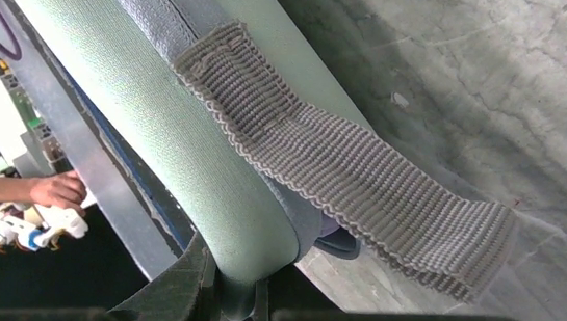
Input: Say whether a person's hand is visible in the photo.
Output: Yes, a person's hand is visible at the left edge.
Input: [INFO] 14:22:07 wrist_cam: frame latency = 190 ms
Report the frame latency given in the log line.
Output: The frame latency is 190 ms.
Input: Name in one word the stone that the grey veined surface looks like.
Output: Marble
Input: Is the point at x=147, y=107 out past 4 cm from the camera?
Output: yes
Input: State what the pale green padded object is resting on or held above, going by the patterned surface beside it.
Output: The pale green padded object is over a grey marble-patterned surface.
